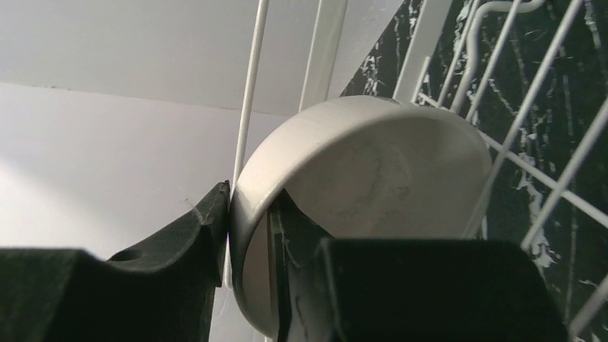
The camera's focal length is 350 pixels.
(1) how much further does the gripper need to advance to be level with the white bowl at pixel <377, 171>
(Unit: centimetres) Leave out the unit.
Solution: 1.6
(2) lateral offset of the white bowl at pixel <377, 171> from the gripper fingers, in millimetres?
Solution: right by 60
